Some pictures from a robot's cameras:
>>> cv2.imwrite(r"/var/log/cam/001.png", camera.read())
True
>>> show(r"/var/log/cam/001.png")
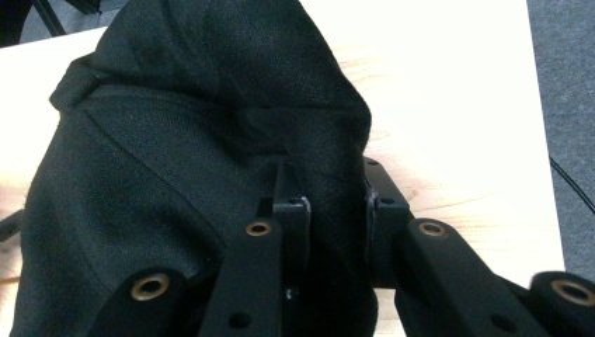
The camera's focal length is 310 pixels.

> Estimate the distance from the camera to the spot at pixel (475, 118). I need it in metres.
It's 0.279 m away.
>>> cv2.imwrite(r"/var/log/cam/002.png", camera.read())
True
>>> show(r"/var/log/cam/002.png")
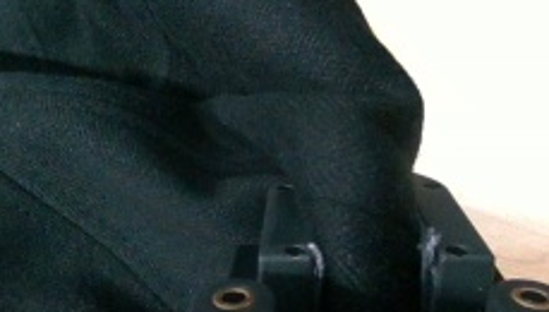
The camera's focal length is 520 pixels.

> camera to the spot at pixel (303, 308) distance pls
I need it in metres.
Roughly 0.079 m from the viewpoint.
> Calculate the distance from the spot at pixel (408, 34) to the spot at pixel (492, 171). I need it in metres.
About 0.152 m, straight-line.
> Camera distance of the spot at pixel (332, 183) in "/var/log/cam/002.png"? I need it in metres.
About 0.088 m.
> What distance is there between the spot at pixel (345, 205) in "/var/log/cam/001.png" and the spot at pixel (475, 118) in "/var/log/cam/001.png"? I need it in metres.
About 0.253 m apart.
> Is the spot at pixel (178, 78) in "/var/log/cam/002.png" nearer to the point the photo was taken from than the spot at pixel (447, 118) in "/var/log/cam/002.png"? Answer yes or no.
Yes
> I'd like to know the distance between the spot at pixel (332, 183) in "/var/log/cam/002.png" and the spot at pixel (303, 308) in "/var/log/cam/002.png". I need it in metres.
0.021 m or so.
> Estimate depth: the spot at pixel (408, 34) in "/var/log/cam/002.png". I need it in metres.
The depth is 0.470 m.
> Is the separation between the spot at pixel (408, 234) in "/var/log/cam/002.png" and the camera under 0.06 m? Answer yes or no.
No
